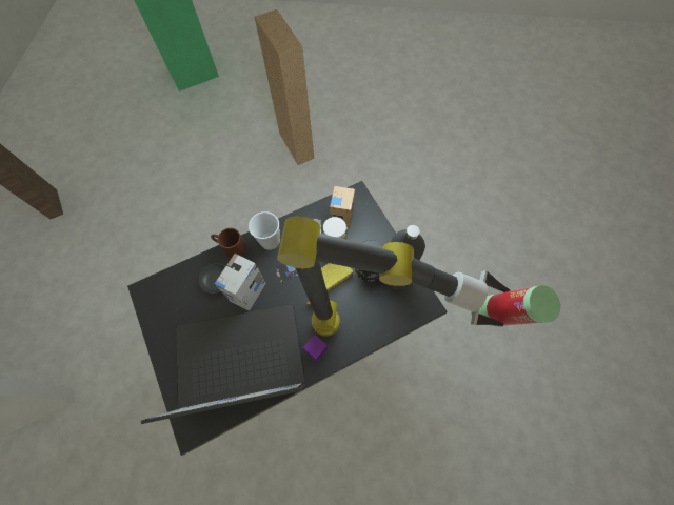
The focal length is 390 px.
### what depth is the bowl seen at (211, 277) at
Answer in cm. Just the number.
120.9

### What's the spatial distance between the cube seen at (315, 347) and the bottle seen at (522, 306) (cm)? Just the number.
56.4

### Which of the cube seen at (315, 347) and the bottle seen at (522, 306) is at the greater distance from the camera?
cube

